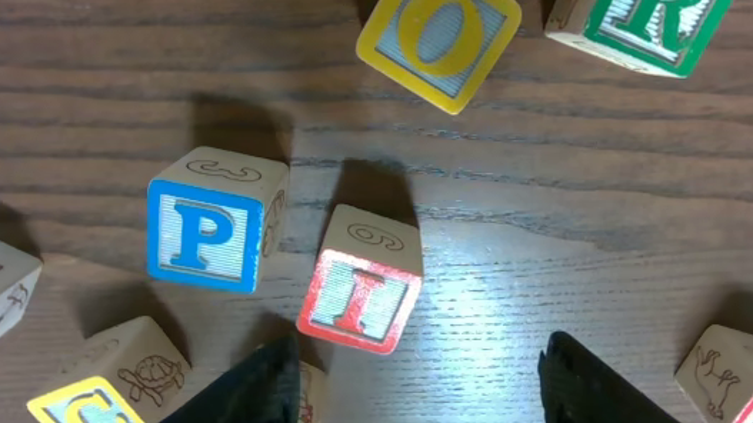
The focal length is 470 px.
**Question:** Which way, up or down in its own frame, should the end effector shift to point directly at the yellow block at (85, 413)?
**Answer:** Down.

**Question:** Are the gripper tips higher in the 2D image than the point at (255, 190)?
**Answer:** No.

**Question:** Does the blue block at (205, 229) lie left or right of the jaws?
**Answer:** Left.

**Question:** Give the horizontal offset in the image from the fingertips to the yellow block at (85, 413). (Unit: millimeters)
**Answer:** Left: 105 mm.

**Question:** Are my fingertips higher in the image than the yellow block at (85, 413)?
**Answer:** Yes.

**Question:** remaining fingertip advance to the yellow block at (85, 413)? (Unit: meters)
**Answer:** 0.030 m.

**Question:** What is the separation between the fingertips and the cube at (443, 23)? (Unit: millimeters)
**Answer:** 74 mm.

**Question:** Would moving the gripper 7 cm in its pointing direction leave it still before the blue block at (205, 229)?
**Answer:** No.

